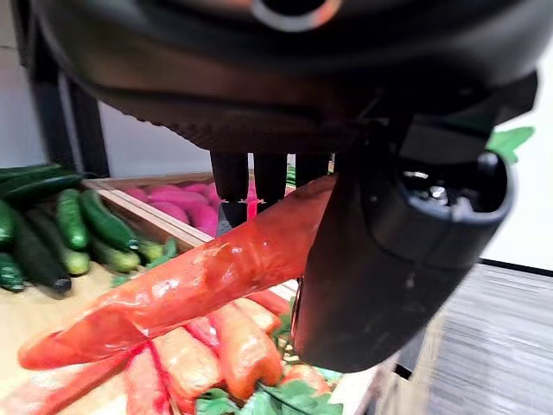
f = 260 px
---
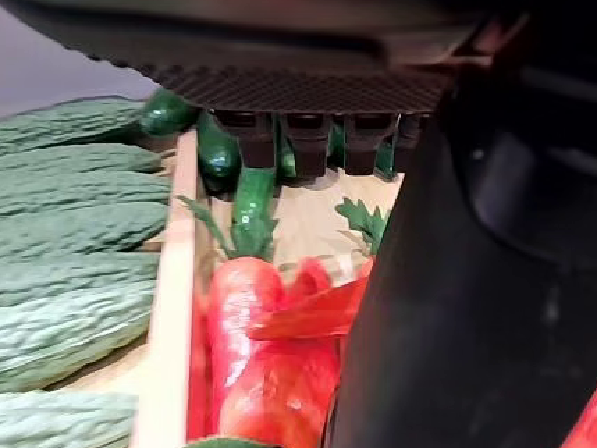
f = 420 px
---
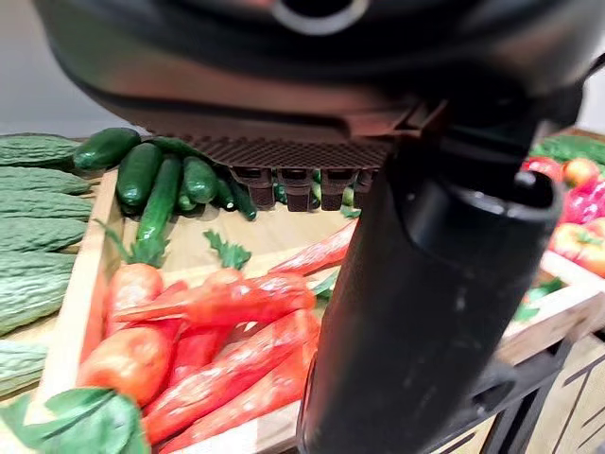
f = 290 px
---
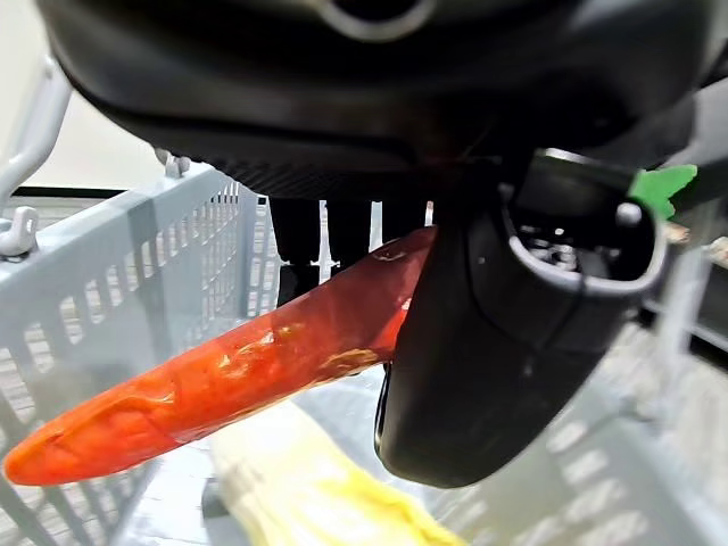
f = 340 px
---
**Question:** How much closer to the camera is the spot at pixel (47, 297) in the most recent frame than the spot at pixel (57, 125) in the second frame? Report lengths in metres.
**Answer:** 0.280 meters

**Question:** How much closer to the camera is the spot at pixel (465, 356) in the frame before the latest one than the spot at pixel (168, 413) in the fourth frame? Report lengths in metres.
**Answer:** 0.041 meters

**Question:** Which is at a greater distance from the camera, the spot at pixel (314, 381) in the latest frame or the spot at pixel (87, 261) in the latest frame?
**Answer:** The spot at pixel (87, 261) in the latest frame

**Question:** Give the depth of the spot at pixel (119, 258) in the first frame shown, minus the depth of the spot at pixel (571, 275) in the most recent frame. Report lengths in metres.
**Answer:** 0.295 meters

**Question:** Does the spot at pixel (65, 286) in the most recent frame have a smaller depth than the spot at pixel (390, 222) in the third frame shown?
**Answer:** No

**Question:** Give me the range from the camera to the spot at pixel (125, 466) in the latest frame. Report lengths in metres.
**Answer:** Around 0.106 meters

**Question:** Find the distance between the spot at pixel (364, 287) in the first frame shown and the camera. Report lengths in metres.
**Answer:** Around 0.065 meters

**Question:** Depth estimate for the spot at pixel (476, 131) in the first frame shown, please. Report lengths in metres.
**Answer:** Around 0.051 meters

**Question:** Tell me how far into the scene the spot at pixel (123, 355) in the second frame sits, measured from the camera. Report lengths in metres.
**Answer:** Around 0.249 meters

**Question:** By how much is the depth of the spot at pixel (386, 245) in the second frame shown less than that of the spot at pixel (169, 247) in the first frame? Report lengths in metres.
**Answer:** 0.296 meters

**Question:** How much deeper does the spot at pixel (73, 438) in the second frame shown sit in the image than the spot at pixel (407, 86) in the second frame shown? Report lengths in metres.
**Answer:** Around 0.106 meters

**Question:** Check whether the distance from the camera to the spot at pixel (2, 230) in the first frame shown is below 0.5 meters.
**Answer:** Yes

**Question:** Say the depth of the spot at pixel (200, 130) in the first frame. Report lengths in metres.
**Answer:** Around 0.067 meters

